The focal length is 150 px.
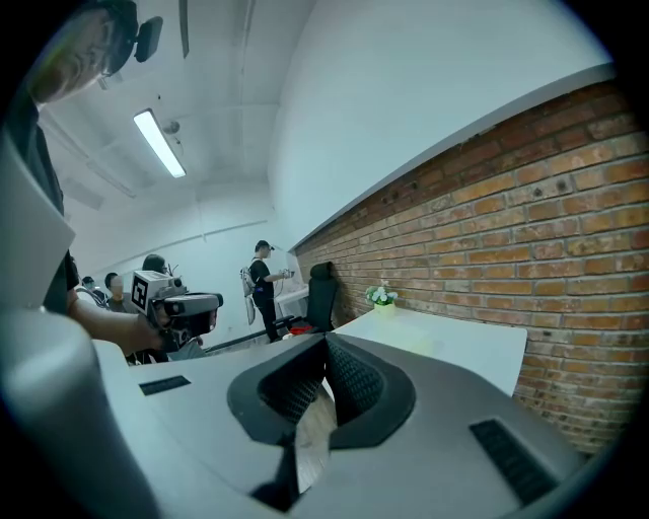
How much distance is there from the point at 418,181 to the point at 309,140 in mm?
918

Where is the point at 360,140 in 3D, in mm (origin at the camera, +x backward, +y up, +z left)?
(-622, 573, -167)

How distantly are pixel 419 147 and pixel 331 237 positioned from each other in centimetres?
109.8

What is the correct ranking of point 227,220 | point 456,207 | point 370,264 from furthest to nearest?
point 227,220
point 370,264
point 456,207

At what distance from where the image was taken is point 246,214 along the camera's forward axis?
2760 millimetres

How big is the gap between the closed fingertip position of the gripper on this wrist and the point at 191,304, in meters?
0.243

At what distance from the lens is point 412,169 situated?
1.926 feet

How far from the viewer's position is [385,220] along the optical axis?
0.819 m

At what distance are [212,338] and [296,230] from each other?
2510mm

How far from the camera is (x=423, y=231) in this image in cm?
63.4

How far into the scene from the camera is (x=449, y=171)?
448mm

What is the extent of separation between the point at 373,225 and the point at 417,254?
330 millimetres

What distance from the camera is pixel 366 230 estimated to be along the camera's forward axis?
3.244 feet

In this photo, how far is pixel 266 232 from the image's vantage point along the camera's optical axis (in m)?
2.860

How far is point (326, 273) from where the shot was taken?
4.915 ft

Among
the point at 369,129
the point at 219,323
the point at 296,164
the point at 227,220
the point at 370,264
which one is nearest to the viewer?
the point at 369,129

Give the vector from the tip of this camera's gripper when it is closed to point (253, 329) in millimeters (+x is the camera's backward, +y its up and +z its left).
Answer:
(-2464, -1256, 1344)

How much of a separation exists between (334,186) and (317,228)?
0.525 m

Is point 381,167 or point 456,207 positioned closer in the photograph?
point 456,207

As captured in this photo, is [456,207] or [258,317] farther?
[258,317]

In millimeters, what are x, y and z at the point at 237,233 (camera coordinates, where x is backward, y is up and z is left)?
(-2670, 495, 1664)

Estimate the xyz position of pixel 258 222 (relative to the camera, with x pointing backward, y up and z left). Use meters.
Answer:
(-2.823, 0.728, 1.318)

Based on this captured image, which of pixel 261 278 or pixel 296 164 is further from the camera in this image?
pixel 261 278

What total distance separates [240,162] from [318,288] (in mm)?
2611

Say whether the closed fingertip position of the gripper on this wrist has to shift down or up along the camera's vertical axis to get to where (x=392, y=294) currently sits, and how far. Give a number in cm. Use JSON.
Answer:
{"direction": "down", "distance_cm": 13.5}

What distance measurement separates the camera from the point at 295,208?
1.731 metres

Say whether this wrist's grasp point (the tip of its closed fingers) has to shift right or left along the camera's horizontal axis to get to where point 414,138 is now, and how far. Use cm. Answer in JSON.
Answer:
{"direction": "right", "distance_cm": 31.5}
